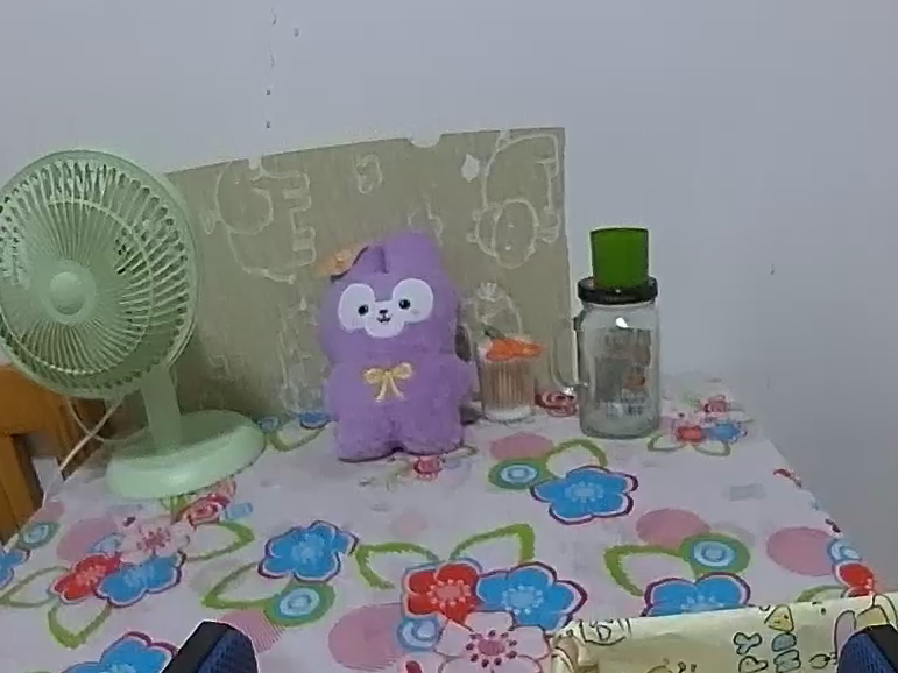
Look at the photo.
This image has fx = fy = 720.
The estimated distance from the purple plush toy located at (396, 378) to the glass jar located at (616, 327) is 19.9 cm.
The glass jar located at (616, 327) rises 13.3 cm from the table.
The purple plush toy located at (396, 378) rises 16.2 cm from the table.
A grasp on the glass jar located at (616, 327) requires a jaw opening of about 7.3 cm.
